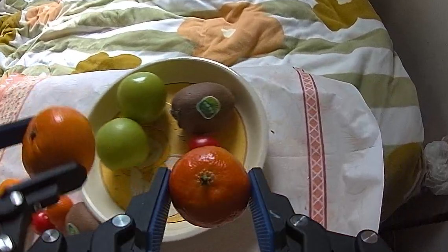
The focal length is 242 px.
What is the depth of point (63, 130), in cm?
12.5
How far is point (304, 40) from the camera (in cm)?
54.3
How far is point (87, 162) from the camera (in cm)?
13.5
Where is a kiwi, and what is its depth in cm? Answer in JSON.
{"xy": [204, 107], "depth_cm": 21.9}
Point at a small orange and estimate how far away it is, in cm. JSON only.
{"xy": [210, 186], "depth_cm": 9.8}
